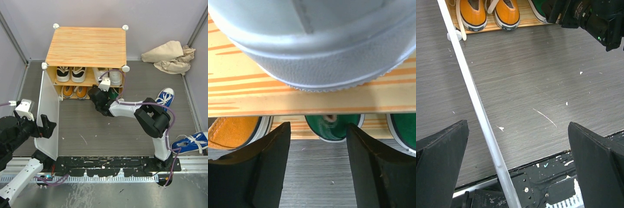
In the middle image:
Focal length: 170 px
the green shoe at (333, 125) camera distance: 14.0 centimeters.
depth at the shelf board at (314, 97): 7.0 centimeters.
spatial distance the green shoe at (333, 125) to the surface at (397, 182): 8.8 centimeters.
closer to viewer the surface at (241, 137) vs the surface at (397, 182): The surface at (397, 182).
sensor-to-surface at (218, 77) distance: 9.0 centimeters.
